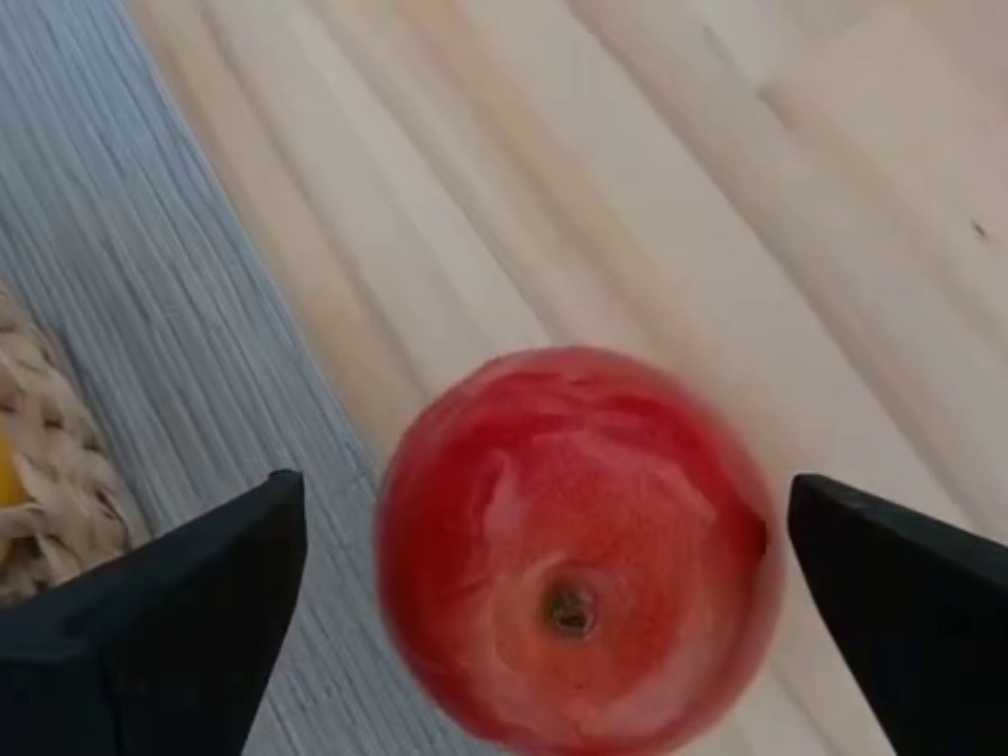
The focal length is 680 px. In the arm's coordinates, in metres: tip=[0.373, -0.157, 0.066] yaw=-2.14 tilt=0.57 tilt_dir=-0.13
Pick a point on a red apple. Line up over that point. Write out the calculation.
Red apple: pixel (561, 557)
Going straight down, the gripper lands at: (561, 499)
Offset right in the picture ≈ 0.000 m
Offset up in the picture ≈ -0.009 m
Picture right, in the arm's axes = (cos(yaw), sin(yaw)) = (cos(-2.14), sin(-2.14)) = (-0.539, -0.842)
Picture up, in the arm's axes = (-sin(yaw), cos(yaw)) = (0.842, -0.539)
Move = offset right * picture right + offset up * picture up = 0.000 * (-0.539, -0.842) + (-0.009) * (0.842, -0.539) = (-0.008, 0.005) m
Goal = tip + move = (0.373, -0.157) + (-0.008, 0.005) = (0.365, -0.152) m
Distance to move = sqrt((-0.008)^2 + 0.005^2) = 0.009 m
Lined up already (within 0.02 m)? 0.009 < 0.02, so yes
